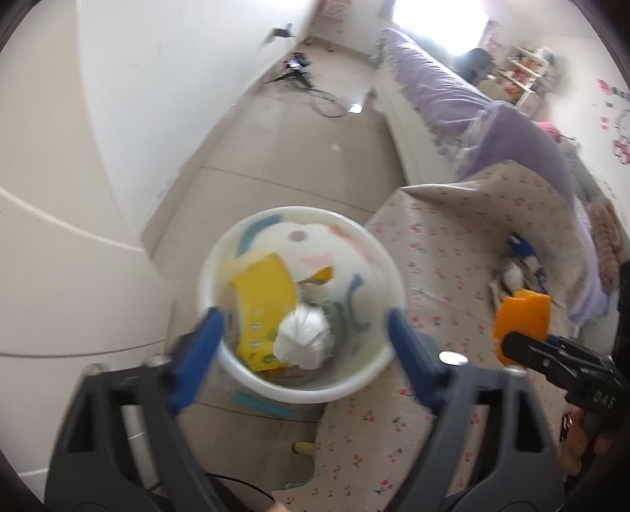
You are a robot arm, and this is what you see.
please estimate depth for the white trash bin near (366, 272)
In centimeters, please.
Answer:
26 centimeters
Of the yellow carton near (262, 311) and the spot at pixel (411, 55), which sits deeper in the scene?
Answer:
the spot at pixel (411, 55)
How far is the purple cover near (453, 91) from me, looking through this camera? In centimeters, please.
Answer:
49 centimeters
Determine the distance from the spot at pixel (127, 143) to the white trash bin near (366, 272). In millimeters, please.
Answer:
402 millimeters
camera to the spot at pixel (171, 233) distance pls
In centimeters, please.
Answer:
52 centimeters
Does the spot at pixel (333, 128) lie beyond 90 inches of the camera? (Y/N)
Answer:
N
